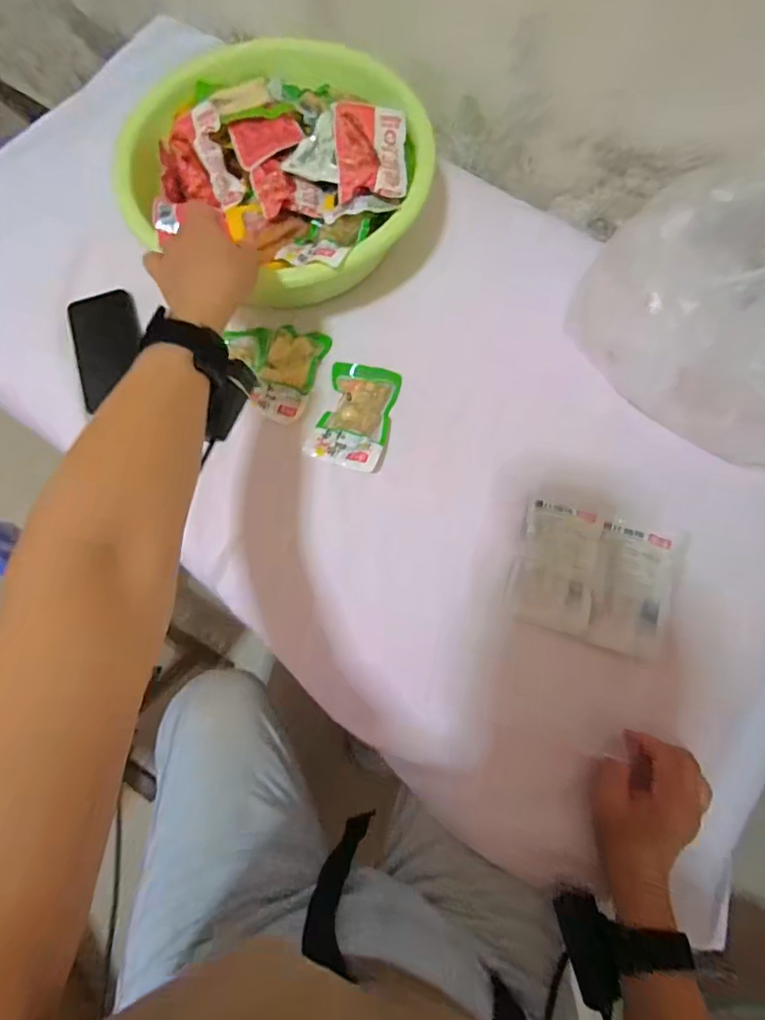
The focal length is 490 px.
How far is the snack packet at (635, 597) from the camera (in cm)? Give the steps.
Edge pixels: (646, 532), (616, 653)
Real size ≈ 12.3 cm
Size in the image = √((646 - 616)² + (653 - 532)²) = 125 px
Depth = focal length · real size / size in the image = 490 · 12.3 / 125 = 48.2 cm
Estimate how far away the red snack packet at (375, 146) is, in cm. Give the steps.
Edge pixels: (346, 100), (346, 204)
Real size ≈ 11.3 cm
Size in the image = 204 - 100 = 104 px
Depth = focal length · real size / size in the image = 490 · 11.3 / 104 = 53.2 cm
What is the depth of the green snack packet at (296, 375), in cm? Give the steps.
Edge pixels: (307, 331), (277, 421)
Real size ≈ 10.8 cm
Size in the image = √((307 - 277)² + (421 - 331)²) = 95 px
Depth = focal length · real size / size in the image = 490 · 10.8 / 95 = 55.7 cm
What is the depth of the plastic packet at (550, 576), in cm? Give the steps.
Edge pixels: (571, 507), (544, 628)
Real size ≈ 12.5 cm
Size in the image = √((571 - 544)² + (628 - 507)²) = 124 px
Depth = focal length · real size / size in the image = 490 · 12.5 / 124 = 49.4 cm
